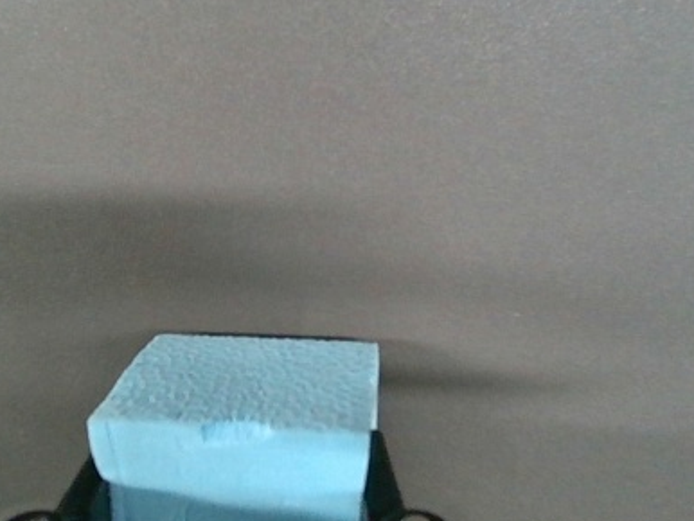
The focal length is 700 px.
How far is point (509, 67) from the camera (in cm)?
17.6
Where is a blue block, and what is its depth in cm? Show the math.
Position in the image: (229, 439)
Edges: (113, 496), (361, 505)
Apparent size = sqrt((361 - 113)^2 + (505 - 496)^2) = 248 px
True size: about 4.6 cm
Distance from the camera = focal length * true size / apparent size = 700 * 4.6 / 248 = 13.0 cm
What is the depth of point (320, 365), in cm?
15.7
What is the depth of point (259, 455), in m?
0.126
